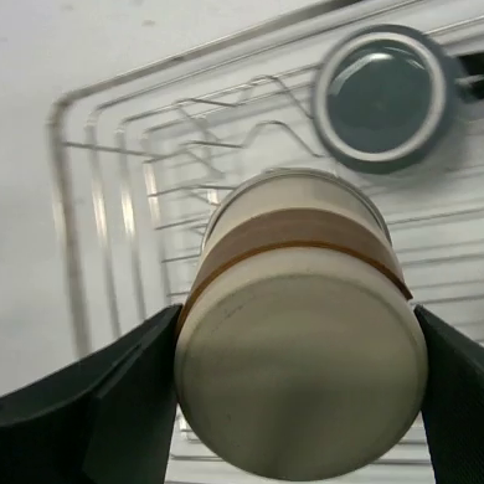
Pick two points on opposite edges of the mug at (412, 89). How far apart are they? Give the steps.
Physical size ≈ 7.5 cm
Opposite edges: (392, 172), (426, 34)
Apparent size = sqrt((426 - 392)^2 + (172 - 34)^2) = 142 px
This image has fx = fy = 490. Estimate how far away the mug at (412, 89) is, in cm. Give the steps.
Distance = focal length * physical size / apparent size = 490 * 7.5 / 142 = 25.9 cm
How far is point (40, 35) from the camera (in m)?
0.51
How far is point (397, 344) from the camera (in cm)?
11.1
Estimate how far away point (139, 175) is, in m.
0.47
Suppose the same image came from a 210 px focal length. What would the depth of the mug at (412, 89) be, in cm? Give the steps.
Distance = focal length * physical size / apparent size = 210 * 7.5 / 142 = 11.1 cm
